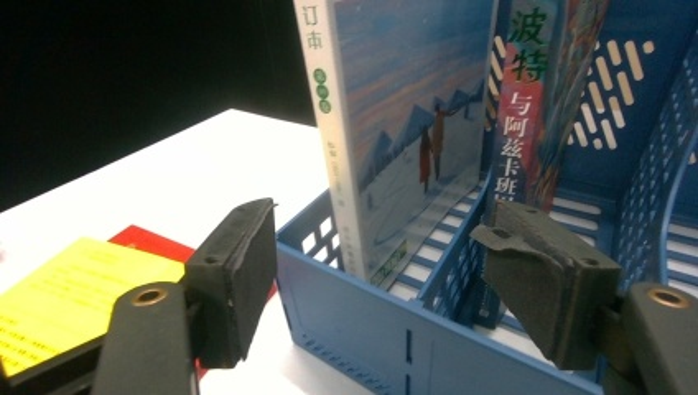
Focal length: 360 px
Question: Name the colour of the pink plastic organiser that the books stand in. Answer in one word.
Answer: Blue

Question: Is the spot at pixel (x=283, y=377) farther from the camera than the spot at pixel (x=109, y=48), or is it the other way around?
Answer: spot at pixel (x=109, y=48)

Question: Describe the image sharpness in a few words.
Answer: Slightly soft and grainy

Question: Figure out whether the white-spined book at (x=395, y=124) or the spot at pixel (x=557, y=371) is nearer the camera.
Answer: spot at pixel (x=557, y=371)

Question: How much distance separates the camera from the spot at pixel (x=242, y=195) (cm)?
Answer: 38.8

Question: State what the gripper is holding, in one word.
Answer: Nothing

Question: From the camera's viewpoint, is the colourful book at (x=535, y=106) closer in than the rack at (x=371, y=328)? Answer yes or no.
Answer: yes

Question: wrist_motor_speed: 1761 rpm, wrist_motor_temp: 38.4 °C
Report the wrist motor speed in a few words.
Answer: 1761 rpm

